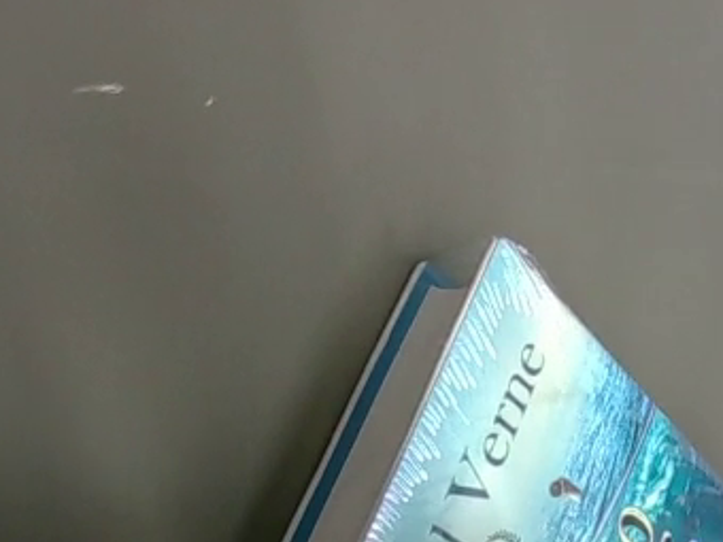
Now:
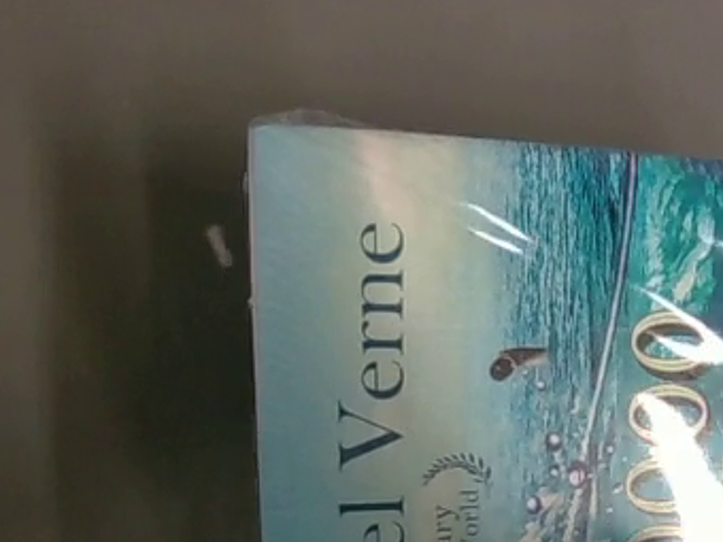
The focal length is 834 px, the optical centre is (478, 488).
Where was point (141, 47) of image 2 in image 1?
[303, 315]
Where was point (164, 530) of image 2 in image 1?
out of view
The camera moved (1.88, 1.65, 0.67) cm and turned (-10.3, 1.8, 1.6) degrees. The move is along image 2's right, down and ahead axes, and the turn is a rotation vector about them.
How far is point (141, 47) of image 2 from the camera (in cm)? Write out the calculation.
In image 1: (303, 315)
Lens distortion: small
Corrected for the turn = (303, 315) rotated by (10.3, -1.8, -1.6) degrees = (258, 155)
Disparity in x = 258 - 141 = 117 px
Pixels from centre = 258 - 478 = -220 px
Depth = (focal length * move right - pixels from centre * move ahead) / disparity = (834 * 1.88 - (-220) * 0.67) / 117 = (1567.92 - (-147.4)) / 117 = 1715.32 / 117 = 14.7 cm
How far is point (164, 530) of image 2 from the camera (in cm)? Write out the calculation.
In image 1: out of view, so can't triangulate
Depth ≈ 16.1 cm
